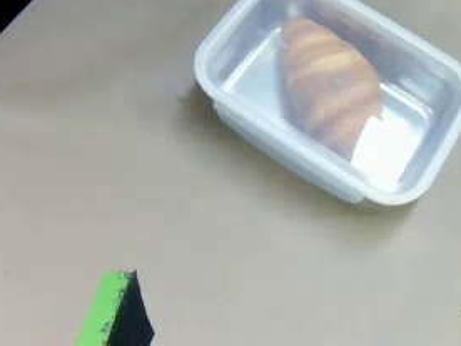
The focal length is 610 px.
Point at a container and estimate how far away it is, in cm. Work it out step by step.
Position in the image: (254, 67)
Opposite edges: (220, 22), (445, 158)
Apparent size = √((445 - 220)² + (158 - 22)²) = 263 px
Real size ≈ 19.4 cm
Depth = focal length × real size / apparent size = 610 × 19.4 / 263 = 45.0 cm
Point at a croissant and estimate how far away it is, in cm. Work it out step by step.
Position in the image: (333, 84)
Opposite edges: (282, 56), (371, 118)
Apparent size = √((371 - 282)² + (118 - 56)²) = 108 px
Real size ≈ 8.6 cm
Depth = focal length × real size / apparent size = 610 × 8.6 / 108 = 48.6 cm
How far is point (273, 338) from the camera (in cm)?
40.4
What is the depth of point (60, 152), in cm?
44.5
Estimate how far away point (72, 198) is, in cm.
43.1
